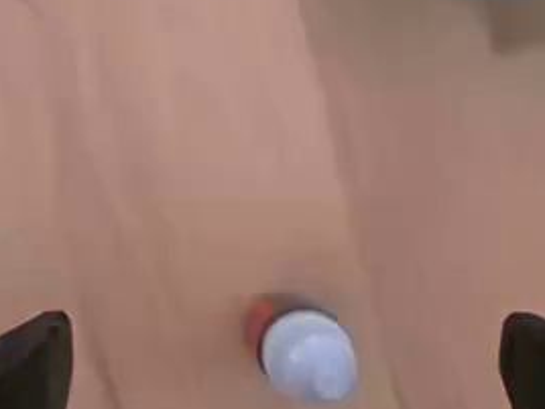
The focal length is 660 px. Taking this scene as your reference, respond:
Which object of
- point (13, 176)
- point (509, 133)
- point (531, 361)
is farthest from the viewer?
point (509, 133)

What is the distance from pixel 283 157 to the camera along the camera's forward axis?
0.542 feet

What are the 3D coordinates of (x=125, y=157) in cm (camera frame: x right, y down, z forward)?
(-3.6, -1.1, 15.8)

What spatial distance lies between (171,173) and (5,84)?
44 millimetres

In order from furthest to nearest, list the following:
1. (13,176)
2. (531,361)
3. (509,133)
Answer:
(509,133) → (13,176) → (531,361)

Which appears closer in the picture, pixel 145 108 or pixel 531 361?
pixel 531 361

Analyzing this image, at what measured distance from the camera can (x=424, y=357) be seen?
171mm

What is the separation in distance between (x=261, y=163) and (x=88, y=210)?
0.04 metres

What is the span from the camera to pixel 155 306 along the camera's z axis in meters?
0.16

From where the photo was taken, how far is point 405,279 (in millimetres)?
171

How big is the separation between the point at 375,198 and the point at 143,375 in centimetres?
7.3

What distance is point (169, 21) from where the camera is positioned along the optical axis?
0.527 feet

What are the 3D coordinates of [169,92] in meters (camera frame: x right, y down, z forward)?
(-0.025, -0.027, 0.160)

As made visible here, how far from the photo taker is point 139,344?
0.16m

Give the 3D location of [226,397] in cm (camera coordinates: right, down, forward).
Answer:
(-1.2, 4.8, 16.2)

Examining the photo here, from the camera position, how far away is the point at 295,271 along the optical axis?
165mm

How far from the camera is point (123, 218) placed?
0.16 m

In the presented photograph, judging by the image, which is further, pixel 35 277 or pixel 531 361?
pixel 35 277

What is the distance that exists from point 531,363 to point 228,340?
0.265 feet

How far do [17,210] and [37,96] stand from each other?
0.03 metres

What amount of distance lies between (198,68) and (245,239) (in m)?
0.04

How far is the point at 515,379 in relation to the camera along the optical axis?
0.10 metres
